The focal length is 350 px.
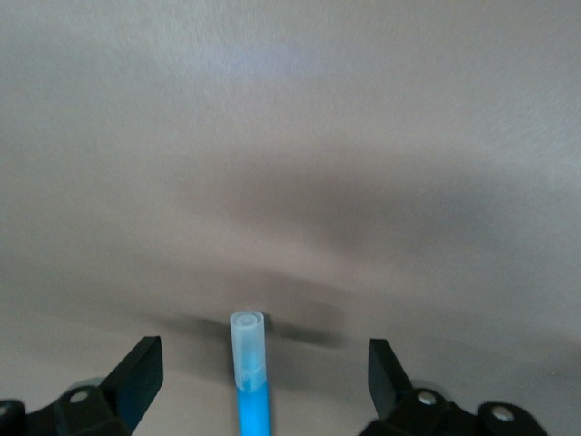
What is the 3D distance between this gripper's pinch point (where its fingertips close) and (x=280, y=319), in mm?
14

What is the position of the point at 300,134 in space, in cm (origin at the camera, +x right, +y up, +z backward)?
(0.3, 3.4, -14.0)

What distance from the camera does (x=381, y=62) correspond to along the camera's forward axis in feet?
0.43

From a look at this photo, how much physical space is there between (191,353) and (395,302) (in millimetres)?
102

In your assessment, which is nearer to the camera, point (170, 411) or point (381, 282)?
point (381, 282)

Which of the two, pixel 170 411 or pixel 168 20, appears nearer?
pixel 168 20

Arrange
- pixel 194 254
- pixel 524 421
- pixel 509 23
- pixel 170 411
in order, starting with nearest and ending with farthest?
pixel 524 421 → pixel 509 23 → pixel 194 254 → pixel 170 411

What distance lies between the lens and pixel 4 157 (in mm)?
150

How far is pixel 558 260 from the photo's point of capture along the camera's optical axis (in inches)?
5.83

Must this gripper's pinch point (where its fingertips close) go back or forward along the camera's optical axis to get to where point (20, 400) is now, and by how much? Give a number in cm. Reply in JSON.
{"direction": "forward", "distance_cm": 2.3}

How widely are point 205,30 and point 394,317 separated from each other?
0.471 feet

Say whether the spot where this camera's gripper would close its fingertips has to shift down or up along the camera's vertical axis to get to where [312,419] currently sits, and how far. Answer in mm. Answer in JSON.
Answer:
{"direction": "down", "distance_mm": 43}

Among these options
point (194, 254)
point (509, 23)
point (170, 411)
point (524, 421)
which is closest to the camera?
point (524, 421)

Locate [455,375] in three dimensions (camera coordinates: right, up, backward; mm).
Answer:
(78, -75, -167)

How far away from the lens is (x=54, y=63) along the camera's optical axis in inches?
5.44

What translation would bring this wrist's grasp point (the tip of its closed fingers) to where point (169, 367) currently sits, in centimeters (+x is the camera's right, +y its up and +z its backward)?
(-5.1, -1.5, -1.2)

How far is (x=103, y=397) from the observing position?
4.22 inches

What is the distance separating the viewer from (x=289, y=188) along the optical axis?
0.15 m

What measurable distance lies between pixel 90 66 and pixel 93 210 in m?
0.06

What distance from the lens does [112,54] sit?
13.6cm

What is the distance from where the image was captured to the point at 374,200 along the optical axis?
0.15 m

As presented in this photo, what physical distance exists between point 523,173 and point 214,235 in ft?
0.43

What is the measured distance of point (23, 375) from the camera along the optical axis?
7.17 inches

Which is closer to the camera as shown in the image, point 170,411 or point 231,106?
point 231,106

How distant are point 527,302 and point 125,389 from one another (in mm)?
166

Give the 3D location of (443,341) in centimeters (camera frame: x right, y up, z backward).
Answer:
(7.0, -5.7, -16.2)

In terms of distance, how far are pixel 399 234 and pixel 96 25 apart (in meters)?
0.15
